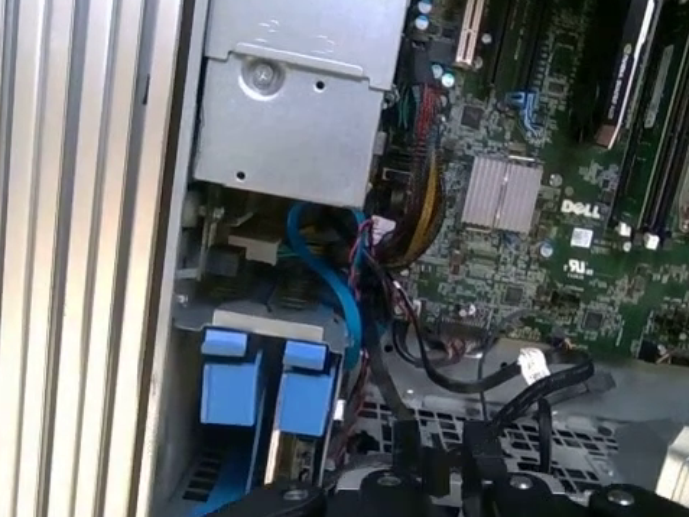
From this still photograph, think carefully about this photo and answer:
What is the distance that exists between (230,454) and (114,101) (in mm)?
228

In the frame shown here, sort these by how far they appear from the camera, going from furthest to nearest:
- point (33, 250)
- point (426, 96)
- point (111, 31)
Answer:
point (33, 250) > point (111, 31) > point (426, 96)

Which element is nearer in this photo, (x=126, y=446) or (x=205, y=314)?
(x=205, y=314)

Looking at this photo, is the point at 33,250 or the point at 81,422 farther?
the point at 81,422

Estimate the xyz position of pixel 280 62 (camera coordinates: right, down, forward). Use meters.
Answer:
(-0.022, -0.068, 0.201)

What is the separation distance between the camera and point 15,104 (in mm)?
368

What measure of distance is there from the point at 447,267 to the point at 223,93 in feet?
0.661

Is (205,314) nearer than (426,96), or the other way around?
(205,314)

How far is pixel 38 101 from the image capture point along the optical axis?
36.8 centimetres

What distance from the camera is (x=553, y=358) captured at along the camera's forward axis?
381 mm

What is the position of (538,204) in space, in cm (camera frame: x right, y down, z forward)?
(12.2, -3.4, 35.2)

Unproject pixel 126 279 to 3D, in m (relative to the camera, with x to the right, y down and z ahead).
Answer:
(-0.144, 0.014, 0.392)

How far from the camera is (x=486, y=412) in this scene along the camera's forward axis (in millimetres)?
372

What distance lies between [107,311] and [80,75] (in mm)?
151

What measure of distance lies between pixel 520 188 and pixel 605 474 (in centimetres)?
18.2

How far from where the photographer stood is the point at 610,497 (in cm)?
10.3

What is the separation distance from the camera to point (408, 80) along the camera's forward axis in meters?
0.279

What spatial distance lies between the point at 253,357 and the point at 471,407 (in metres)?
0.208

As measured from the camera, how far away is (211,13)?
0.647 ft

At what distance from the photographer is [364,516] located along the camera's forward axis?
0.317ft

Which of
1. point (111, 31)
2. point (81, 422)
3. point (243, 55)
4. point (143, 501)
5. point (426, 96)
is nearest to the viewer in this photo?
point (243, 55)

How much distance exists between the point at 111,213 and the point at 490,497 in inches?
13.13

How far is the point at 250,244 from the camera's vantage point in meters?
0.276
